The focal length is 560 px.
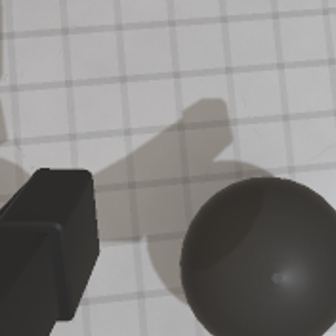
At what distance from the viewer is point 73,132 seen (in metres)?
0.258

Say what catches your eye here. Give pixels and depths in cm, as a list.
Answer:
- ball [266,266]: 18.5 cm

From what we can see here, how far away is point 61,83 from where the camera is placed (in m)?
0.258

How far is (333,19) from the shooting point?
249mm

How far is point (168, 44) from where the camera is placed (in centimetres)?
25.5

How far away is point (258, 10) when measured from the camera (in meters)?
0.252

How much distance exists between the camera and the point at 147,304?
254 millimetres
